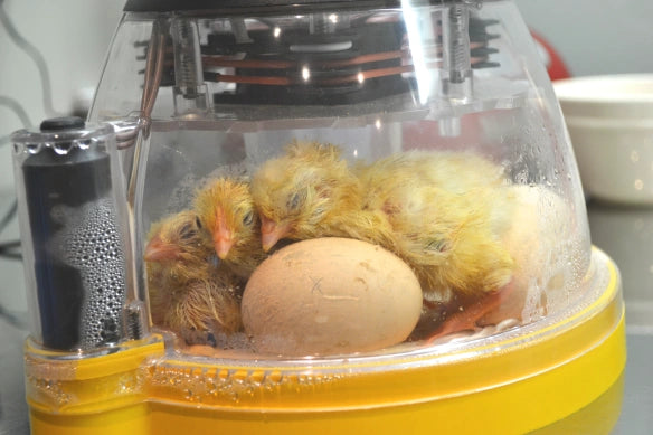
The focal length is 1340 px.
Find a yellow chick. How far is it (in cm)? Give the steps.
Position in the image: (399, 218)
Endpoints: (261, 169), (513, 263)
Size in the image = sqrt((513 - 261)^2 + (263 - 169)^2) = 269 px
Real size: about 8.6 cm
Distance from the camera = focal length * real size / size in the image = 1340 * 8.6 / 269 = 42.8 cm
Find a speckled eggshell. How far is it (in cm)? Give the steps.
Position in the image: (331, 300)
Endpoints: (242, 306), (420, 293)
Size in the image = sqrt((420 - 242)^2 + (306 - 293)^2) = 178 px
Real size: about 5.5 cm
Distance from the camera = focal length * real size / size in the image = 1340 * 5.5 / 178 = 41.4 cm
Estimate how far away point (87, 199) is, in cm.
40.9
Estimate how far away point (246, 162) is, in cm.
44.0
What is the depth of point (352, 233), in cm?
42.0
